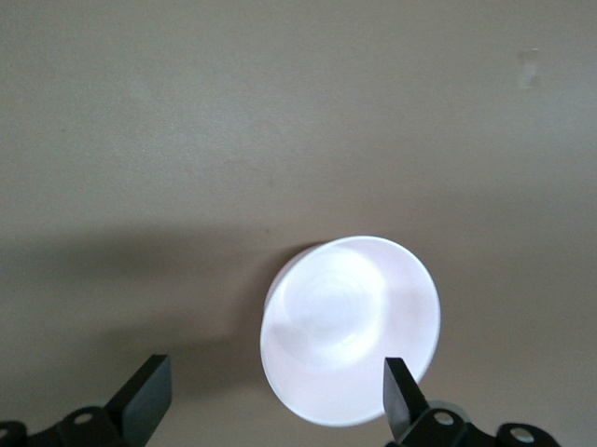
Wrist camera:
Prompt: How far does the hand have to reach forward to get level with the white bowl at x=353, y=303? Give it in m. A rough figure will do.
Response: 0.10 metres

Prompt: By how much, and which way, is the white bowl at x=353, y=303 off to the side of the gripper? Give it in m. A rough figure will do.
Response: 0.05 metres to the right

